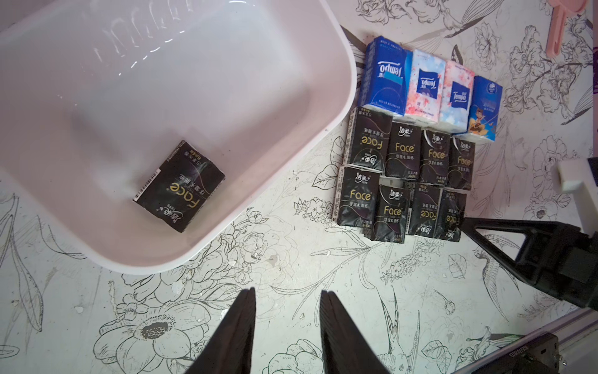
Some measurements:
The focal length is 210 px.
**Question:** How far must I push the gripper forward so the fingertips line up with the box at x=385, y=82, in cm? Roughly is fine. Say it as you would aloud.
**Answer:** Nineteen centimetres

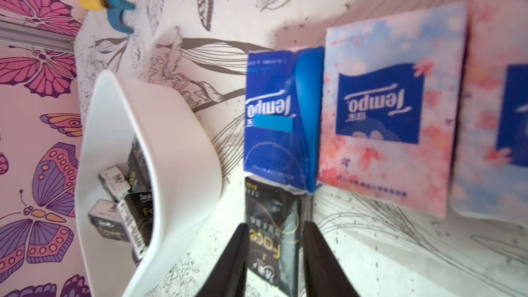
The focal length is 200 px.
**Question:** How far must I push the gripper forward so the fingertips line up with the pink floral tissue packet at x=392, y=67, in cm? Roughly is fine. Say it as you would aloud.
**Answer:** Two centimetres

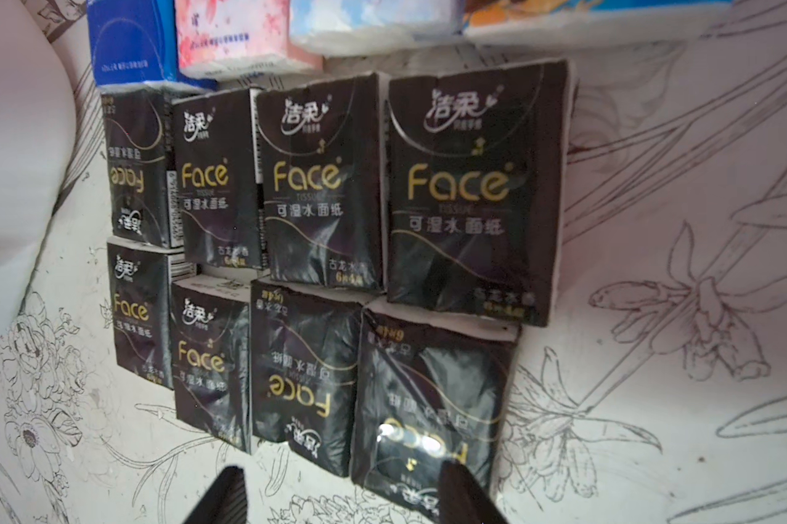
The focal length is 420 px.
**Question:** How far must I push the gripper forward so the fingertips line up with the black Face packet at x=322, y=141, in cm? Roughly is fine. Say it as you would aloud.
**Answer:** Seven centimetres

